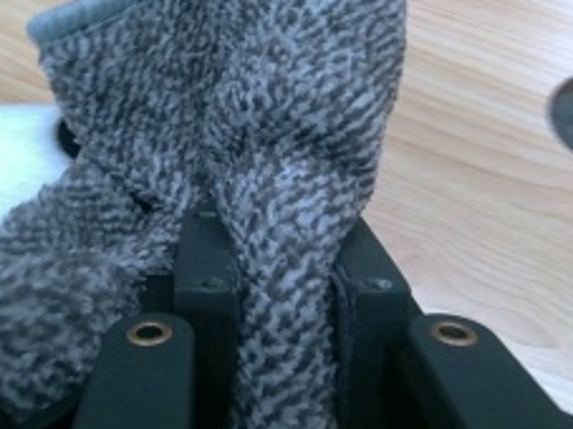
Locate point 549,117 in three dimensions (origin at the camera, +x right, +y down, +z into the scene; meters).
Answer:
(0.115, -0.043, 0.257)

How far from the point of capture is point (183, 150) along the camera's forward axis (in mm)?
101

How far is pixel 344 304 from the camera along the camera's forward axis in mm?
81

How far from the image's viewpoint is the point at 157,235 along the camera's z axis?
0.10 meters

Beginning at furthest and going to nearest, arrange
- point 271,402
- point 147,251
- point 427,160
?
point 427,160 > point 147,251 > point 271,402

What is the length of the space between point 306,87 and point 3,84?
0.856ft

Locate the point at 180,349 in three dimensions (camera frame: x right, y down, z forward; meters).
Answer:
(-0.013, 0.017, 0.068)

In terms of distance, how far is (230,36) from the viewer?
9.4 centimetres

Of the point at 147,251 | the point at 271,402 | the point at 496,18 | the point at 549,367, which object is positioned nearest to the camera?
the point at 271,402

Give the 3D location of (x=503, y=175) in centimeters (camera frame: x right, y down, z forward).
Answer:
(9.2, -1.7, 24.6)

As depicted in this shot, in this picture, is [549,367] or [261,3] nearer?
[261,3]

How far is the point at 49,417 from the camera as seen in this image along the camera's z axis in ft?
0.21

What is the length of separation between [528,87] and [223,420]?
0.776ft

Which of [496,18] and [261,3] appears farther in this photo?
[496,18]

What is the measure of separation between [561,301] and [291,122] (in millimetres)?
176

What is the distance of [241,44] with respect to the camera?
0.09 m

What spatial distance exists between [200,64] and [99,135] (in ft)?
0.08

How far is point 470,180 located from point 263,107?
177mm

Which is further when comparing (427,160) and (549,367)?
(427,160)

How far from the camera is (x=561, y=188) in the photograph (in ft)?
0.79

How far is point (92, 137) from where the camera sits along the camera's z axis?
0.338ft

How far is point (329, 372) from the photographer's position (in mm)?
81
